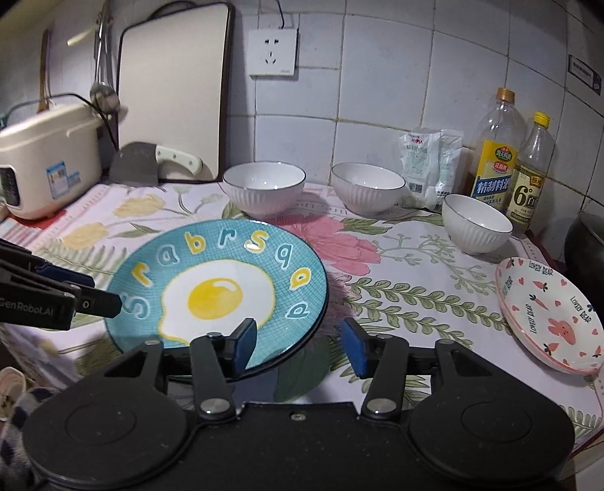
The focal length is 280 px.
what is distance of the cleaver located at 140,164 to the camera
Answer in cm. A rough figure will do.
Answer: It's about 49 centimeters away.
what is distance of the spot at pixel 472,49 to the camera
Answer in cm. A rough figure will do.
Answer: It's about 31 centimeters away.
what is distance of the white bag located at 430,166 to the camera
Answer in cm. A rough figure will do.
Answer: It's about 42 centimeters away.
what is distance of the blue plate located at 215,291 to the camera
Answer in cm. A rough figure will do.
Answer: It's about 26 centimeters away.
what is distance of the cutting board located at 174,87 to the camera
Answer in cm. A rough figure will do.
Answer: It's about 42 centimeters away.
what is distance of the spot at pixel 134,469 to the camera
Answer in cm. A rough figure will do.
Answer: It's about 3 centimeters away.
